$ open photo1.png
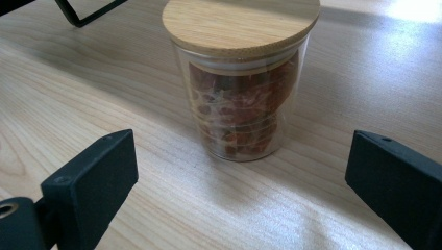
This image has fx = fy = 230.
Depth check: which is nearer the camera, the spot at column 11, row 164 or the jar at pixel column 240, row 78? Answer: The jar at pixel column 240, row 78
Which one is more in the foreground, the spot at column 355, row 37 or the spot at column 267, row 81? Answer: The spot at column 267, row 81
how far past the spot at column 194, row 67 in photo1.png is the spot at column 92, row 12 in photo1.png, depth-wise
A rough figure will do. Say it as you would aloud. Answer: Eight inches
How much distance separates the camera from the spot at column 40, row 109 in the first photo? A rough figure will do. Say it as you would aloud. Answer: Seven inches
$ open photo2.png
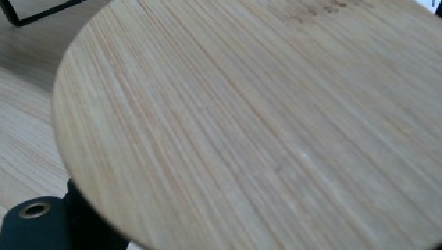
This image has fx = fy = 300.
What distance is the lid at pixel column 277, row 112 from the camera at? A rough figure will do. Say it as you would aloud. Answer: Three inches
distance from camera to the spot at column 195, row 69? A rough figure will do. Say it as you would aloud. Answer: Three inches
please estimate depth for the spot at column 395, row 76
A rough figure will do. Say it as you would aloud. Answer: Three inches
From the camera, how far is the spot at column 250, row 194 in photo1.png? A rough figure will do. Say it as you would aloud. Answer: Five inches
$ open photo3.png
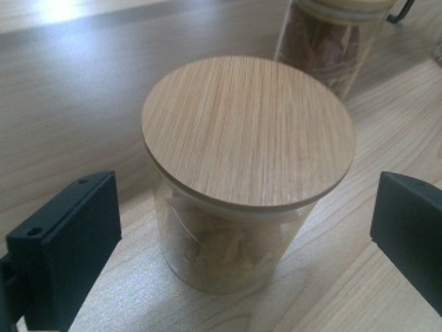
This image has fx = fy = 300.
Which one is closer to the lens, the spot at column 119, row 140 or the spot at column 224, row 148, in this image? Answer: The spot at column 224, row 148
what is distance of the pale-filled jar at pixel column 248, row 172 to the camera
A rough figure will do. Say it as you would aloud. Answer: Three inches
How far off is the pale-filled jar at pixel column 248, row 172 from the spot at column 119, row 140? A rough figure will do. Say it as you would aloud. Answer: Five inches
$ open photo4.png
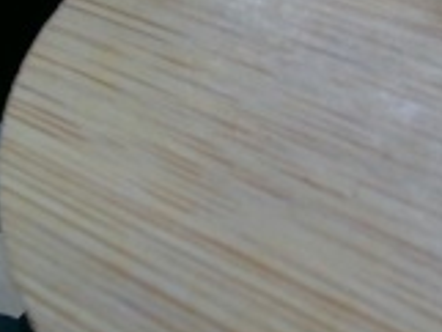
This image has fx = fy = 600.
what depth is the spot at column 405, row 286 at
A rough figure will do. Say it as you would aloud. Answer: Two inches
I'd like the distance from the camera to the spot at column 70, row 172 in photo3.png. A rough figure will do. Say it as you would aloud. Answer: Six inches
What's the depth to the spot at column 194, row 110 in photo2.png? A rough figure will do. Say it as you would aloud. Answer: Three inches
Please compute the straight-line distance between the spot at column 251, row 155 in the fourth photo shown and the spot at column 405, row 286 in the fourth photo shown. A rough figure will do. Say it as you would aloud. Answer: One inch
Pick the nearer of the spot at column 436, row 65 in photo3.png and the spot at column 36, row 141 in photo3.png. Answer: The spot at column 36, row 141 in photo3.png
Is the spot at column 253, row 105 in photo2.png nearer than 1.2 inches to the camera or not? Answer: No
